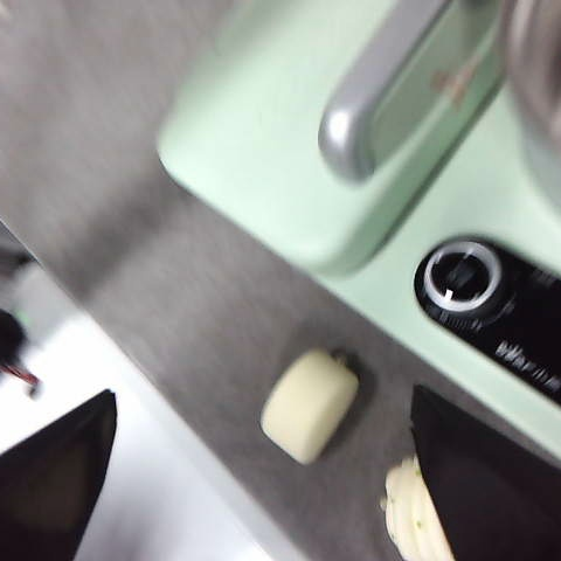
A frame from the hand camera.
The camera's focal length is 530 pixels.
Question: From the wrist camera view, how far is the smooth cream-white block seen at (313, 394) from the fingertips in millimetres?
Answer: around 185 mm

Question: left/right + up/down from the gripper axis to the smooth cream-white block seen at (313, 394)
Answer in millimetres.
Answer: right 29 mm; down 99 mm

